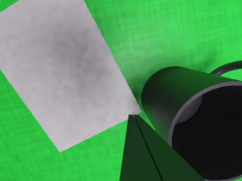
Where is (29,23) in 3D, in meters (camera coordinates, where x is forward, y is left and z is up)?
(0.157, 0.097, 0.071)

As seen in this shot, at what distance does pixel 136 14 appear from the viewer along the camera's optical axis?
20.1 cm

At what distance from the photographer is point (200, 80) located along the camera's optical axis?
134 mm

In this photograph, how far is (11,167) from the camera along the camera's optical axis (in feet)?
0.801

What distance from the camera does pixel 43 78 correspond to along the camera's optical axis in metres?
0.172

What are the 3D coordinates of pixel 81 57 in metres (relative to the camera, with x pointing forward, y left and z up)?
(0.170, 0.045, 0.037)

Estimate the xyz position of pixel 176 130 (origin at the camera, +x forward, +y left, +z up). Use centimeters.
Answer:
(22.5, -7.8, -5.6)

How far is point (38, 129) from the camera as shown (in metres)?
0.231

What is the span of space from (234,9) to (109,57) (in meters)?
0.174

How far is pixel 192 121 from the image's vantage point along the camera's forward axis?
23.1 centimetres

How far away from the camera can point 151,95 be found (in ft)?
0.610

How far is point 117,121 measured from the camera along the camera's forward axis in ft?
0.632

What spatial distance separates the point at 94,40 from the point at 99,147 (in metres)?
0.166

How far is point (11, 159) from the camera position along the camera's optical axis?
0.240 metres
